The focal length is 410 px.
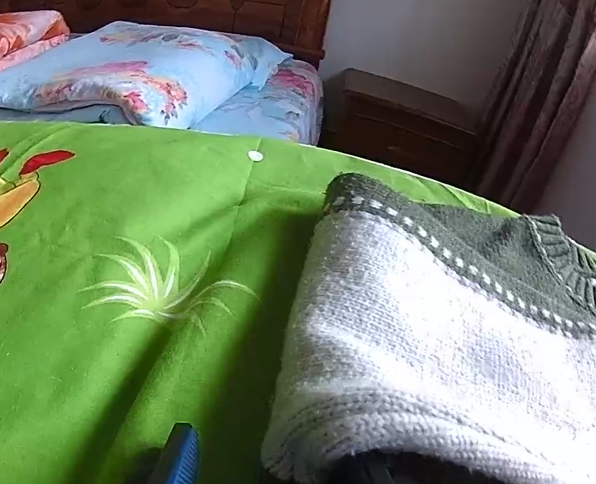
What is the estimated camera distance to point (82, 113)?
2.017 feet

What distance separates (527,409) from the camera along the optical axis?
0.436ft

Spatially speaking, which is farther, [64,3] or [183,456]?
[64,3]

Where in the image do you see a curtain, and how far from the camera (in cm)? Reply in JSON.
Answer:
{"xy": [552, 31], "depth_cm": 102.1}

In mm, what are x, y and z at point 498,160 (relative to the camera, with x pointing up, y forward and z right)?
(310, 1301, 689)

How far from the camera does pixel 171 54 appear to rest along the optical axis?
772 mm

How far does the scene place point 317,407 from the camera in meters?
0.11

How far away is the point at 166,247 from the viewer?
0.623ft

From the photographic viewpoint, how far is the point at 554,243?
0.842ft

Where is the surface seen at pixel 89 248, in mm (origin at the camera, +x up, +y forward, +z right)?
(0, 172, -95)

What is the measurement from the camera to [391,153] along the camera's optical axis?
4.575 feet

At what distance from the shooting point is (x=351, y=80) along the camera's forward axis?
1404mm

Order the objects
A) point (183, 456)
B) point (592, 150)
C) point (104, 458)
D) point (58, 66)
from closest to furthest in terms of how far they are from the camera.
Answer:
1. point (183, 456)
2. point (104, 458)
3. point (58, 66)
4. point (592, 150)

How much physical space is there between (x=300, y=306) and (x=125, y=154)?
15.9 centimetres

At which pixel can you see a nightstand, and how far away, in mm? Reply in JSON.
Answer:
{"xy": [398, 131], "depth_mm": 1345}

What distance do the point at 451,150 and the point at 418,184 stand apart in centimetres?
117.1

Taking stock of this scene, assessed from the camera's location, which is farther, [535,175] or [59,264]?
[535,175]

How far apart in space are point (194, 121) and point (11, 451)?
751mm

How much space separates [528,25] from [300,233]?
150.2cm
